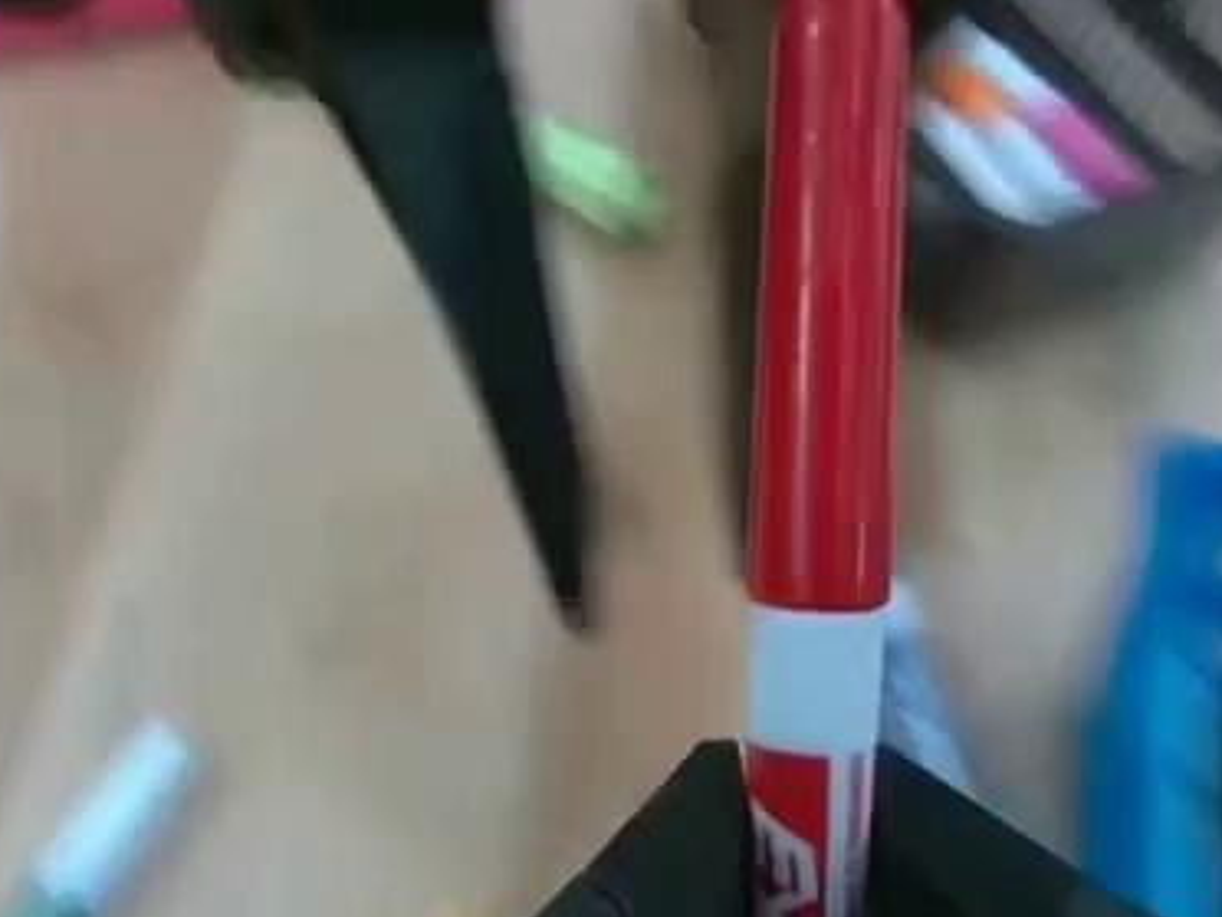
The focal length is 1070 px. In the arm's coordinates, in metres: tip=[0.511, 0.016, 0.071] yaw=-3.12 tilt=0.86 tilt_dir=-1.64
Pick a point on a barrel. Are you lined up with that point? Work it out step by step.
Barrel: pixel (783, 882)
Where the gripper would land if lowered straight down: (797, 778)
Offset right in the picture ≈ -0.005 m
Offset up in the picture ≈ -0.015 m
Picture right, in the arm's axes = (cos(yaw), sin(yaw)) = (cos(-3.12), sin(-3.12)) = (-1.000, -0.022)
Picture up, in the arm's axes = (-sin(yaw), cos(yaw)) = (0.022, -1.000)
Move = offset right × picture right + offset up × picture up = -0.005 × (-1.000, -0.022) + (-0.015) × (0.022, -1.000) = (0.005, 0.015) m
Target = tip + move = (0.511, 0.016) + (0.005, 0.015) = (0.516, 0.031) m
Distance to move = √(0.005² + 0.015²) = 0.016 m
Lined up (within 0.02 m)? 0.016 < 0.02, so yes
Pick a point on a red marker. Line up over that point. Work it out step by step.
Red marker: pixel (809, 389)
Where the gripper would land if lowered straight down: (797, 778)
Offset right in the picture ≈ -0.006 m
Offset up in the picture ≈ 0.017 m
Picture right, in the arm's axes = (cos(yaw), sin(yaw)) = (cos(-3.12), sin(-3.12)) = (-1.000, -0.022)
Picture up, in the arm's axes = (-sin(yaw), cos(yaw)) = (0.022, -1.000)
Move = offset right × picture right + offset up × picture up = -0.006 × (-1.000, -0.022) + 0.017 × (0.022, -1.000) = (0.006, -0.017) m
Target = tip + move = (0.511, 0.016) + (0.006, -0.017) = (0.517, -0.001) m
Distance to move = √(0.006² + (-0.017)²) = 0.018 m
Lined up to begin with (within 0.02 m)? 0.018 < 0.02, so yes
